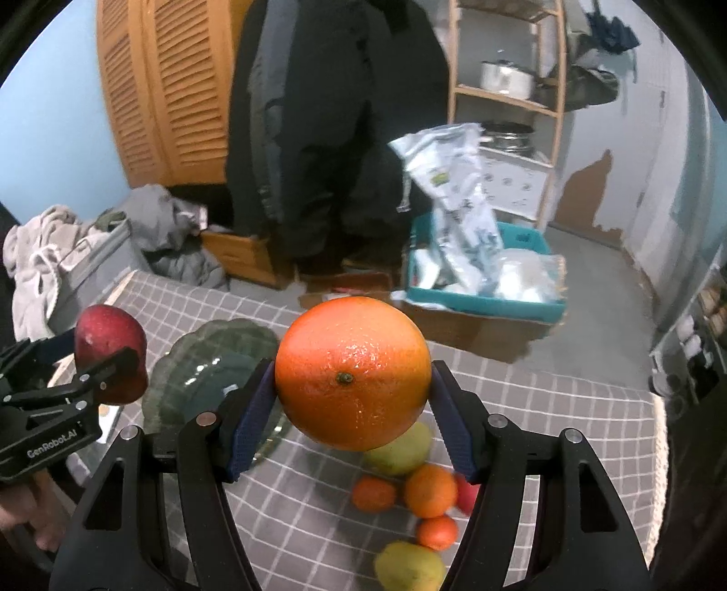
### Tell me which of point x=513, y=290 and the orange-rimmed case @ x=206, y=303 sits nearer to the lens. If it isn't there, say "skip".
skip

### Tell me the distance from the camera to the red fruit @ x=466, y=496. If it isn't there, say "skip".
0.215m.

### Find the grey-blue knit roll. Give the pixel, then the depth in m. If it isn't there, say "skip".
skip

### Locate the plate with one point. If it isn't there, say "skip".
x=205, y=364

